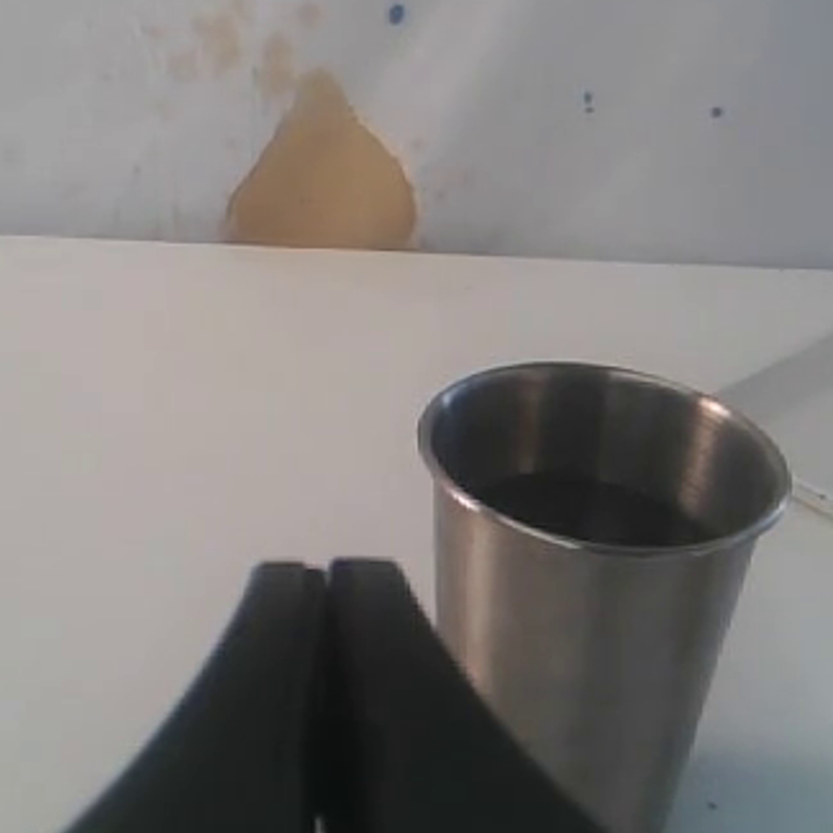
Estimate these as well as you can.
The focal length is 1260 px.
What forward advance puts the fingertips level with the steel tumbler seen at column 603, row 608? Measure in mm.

About 139 millimetres along the axis.

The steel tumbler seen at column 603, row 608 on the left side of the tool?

No.

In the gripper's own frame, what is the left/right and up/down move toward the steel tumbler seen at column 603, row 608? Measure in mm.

The gripper should go 65 millimetres right and 93 millimetres down.

